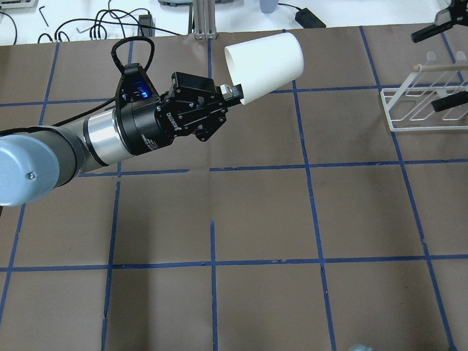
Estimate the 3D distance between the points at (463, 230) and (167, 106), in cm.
76.3
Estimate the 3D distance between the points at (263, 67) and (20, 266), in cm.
73.1
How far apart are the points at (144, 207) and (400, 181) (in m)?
0.638
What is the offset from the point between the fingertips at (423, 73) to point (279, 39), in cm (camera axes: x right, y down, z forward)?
-17.6, -4.1, -0.2
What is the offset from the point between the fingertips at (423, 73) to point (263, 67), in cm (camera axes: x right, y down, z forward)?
-19.7, -0.4, -0.9
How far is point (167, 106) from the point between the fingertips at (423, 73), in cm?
31.9
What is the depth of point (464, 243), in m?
0.775
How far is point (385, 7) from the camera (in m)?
1.193
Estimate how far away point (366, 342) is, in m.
0.705
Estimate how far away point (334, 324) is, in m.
0.720
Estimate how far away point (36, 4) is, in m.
1.303
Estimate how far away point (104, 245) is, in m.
0.817
